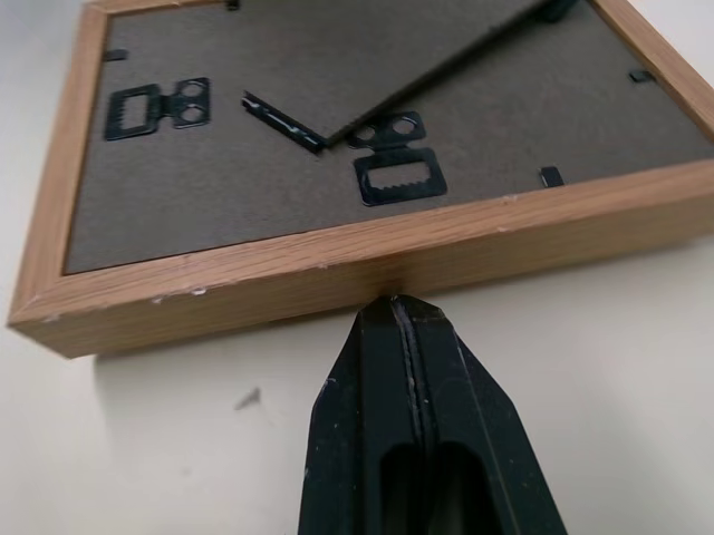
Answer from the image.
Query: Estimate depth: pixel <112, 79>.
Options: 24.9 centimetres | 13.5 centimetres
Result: 13.5 centimetres
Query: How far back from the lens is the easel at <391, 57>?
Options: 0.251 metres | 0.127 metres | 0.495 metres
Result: 0.127 metres
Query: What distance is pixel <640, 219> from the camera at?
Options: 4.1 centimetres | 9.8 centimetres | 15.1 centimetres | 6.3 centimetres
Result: 9.8 centimetres
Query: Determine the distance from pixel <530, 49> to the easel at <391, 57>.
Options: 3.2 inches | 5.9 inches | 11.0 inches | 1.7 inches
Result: 1.7 inches
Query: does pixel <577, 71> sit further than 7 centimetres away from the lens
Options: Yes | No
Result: Yes
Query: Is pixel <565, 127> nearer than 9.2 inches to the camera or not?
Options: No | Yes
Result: Yes
